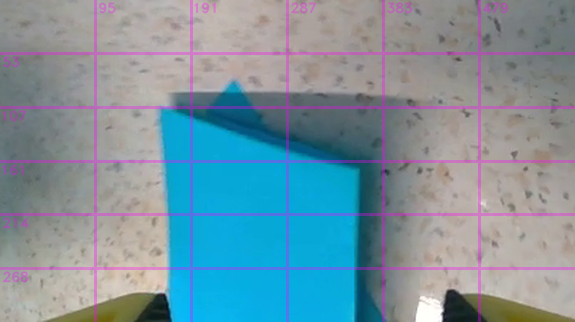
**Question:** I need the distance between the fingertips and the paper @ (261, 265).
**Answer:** 8.0 centimetres

